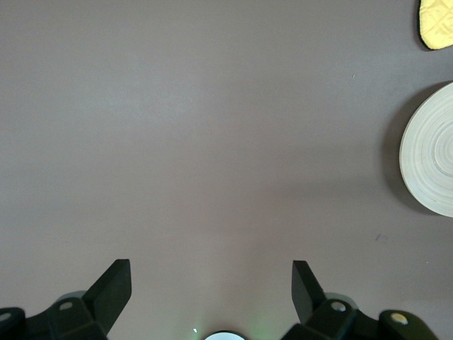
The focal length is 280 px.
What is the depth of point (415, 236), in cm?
64.7
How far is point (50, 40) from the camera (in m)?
0.59
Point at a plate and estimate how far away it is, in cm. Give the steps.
Pixel: (432, 159)
Endpoints: (426, 99), (426, 207)
Size in the image = 207 - 99 = 108 px
Actual size ≈ 23.5 cm
Distance = focal length * actual size / size in the image = 280 * 23.5 / 108 = 60.9 cm
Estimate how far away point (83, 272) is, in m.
0.69
